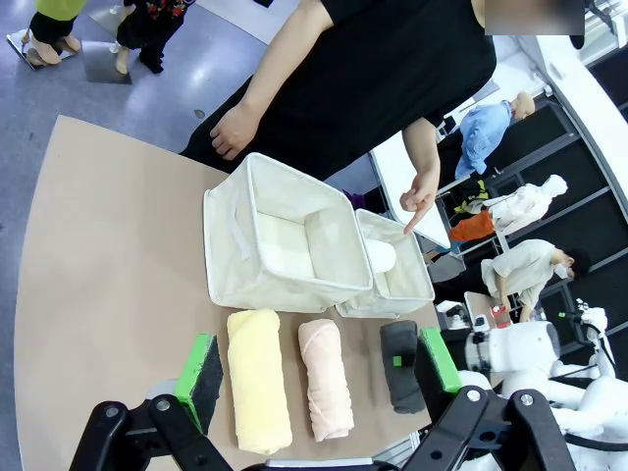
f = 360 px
In terms of distance to the camera, between the spot at pixel (221, 178) and the spot at pixel (119, 88) the larger belongs to the spot at pixel (119, 88).
From the viewpoint of this photo, the spot at pixel (118, 90) is 1.55m away.
Relative to the camera, the spot at pixel (125, 54) is deeper than the spot at pixel (368, 82) by 0.93m.
Given the spot at pixel (388, 306) and the spot at pixel (457, 260), the farther one from the lens is the spot at pixel (457, 260).
In the real scene, the spot at pixel (118, 90) and the spot at pixel (388, 306) are separated by 1.69m, point to point.
A straight line from the spot at pixel (457, 260) to the spot at pixel (368, 82) would be 3.93m long.
Between the spot at pixel (125, 54) and the spot at pixel (221, 178), the distance is 1.51m.
